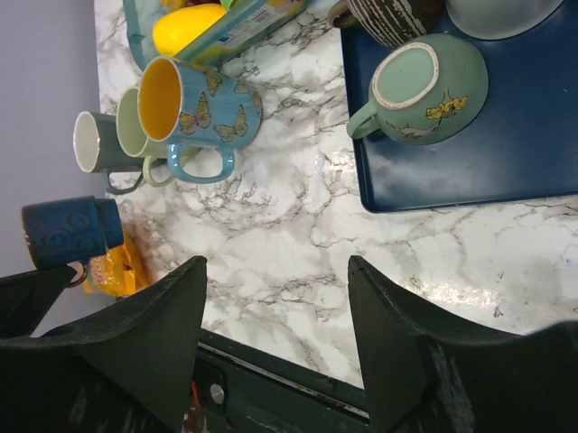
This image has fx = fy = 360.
In image pixel coordinates, with x growing rightward, does the dark striped cup have a larger x value than the pale green mug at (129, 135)?
Answer:
Yes
Someone named the side of the pale green mug that the dark striped cup is on and got it right. Which side did they name, right or left?
Answer:
Right
